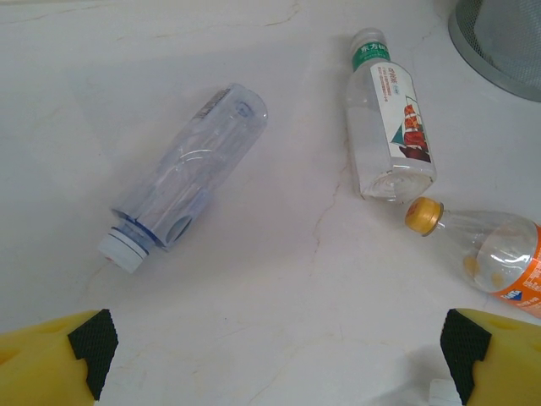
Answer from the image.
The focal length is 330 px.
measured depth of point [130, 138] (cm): 31.4
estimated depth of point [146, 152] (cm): 31.0
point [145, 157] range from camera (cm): 30.7
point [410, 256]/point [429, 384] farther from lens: point [410, 256]
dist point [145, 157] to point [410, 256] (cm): 26.0
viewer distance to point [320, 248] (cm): 29.4
